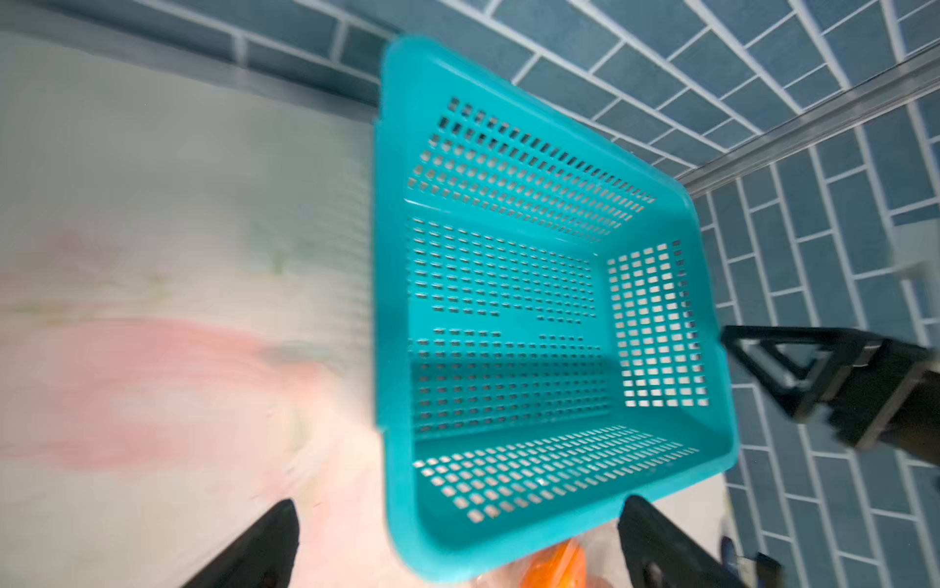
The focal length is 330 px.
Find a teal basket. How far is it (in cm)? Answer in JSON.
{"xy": [553, 386], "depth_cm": 34.0}
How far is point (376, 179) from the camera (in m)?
0.16
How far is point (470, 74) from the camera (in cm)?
19.8
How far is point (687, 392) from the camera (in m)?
0.35
